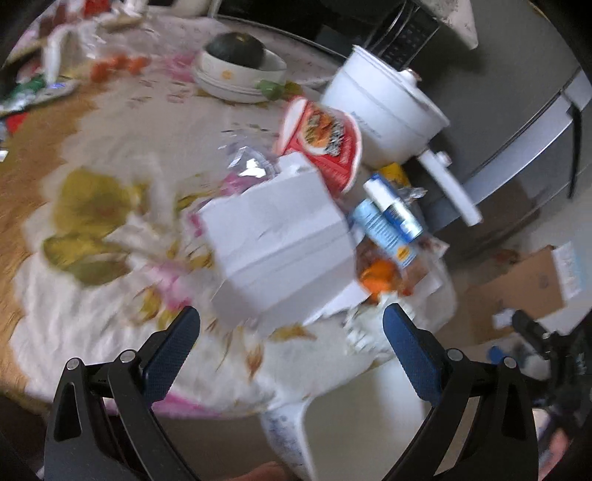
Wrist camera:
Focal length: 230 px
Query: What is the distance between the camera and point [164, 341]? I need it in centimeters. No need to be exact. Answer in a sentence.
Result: The camera sees point [164, 341] at a depth of 7 centimeters.
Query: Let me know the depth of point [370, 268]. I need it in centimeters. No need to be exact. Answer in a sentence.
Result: In this image, the depth of point [370, 268] is roughly 25 centimeters.
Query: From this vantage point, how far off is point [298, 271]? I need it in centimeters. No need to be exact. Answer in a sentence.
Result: The estimated depth of point [298, 271] from the camera is 19 centimeters.
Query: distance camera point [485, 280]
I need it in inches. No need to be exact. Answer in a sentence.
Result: The camera is separated from point [485, 280] by 49 inches.
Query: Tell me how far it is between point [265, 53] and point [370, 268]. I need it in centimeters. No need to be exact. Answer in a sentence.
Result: The distance separating point [265, 53] and point [370, 268] is roughly 38 centimeters.
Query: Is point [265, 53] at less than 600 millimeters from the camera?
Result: Yes
